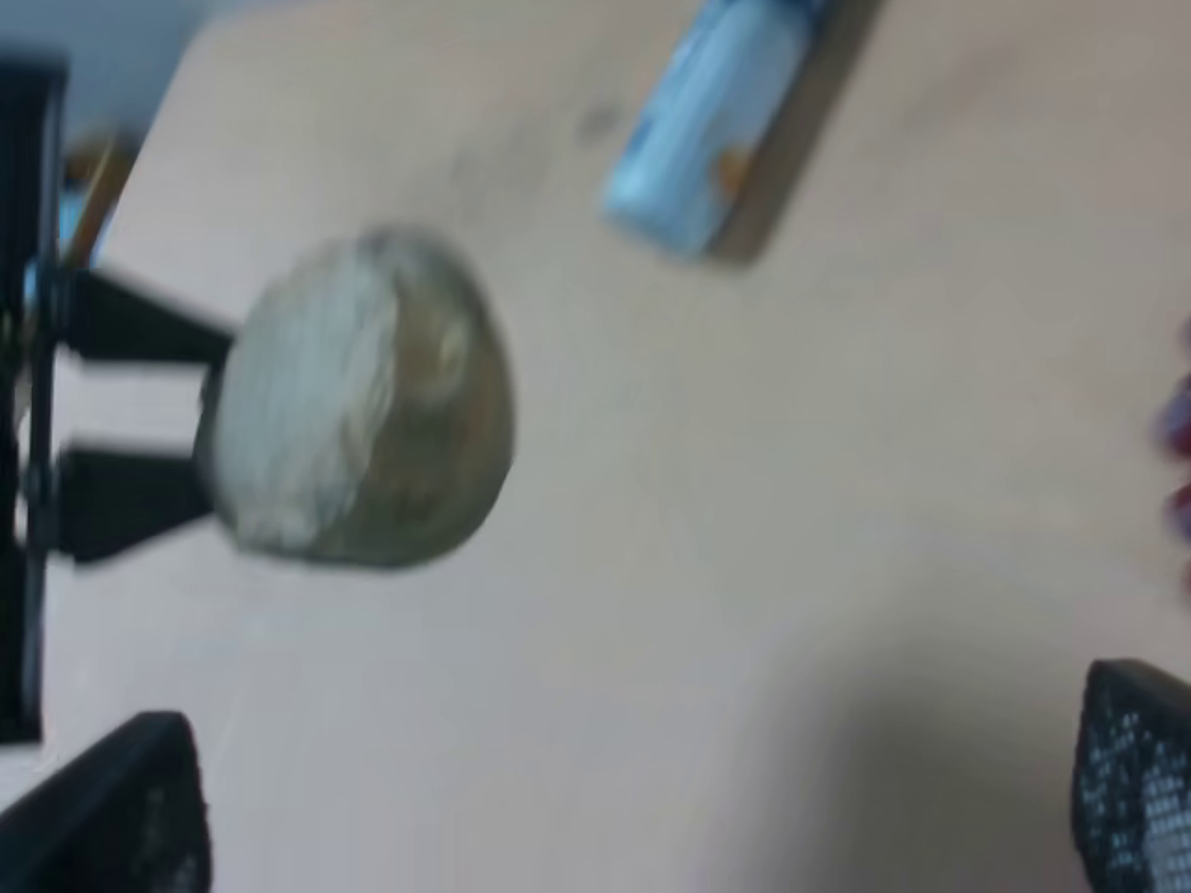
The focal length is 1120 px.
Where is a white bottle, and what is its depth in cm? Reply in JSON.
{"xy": [680, 175], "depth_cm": 45.1}
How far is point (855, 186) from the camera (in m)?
0.460
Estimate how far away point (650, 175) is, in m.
0.451
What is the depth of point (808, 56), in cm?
49.7
